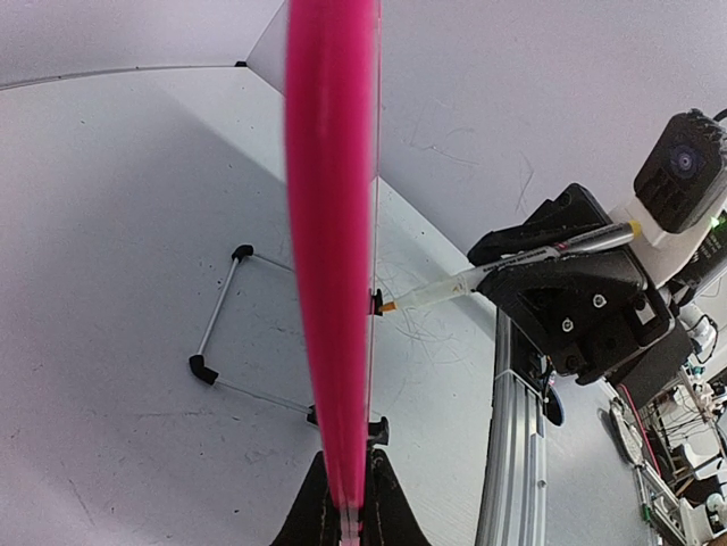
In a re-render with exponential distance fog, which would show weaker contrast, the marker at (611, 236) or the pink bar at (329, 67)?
the marker
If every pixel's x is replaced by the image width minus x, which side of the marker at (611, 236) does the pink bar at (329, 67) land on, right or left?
right
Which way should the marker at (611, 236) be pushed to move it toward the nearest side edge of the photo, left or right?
right
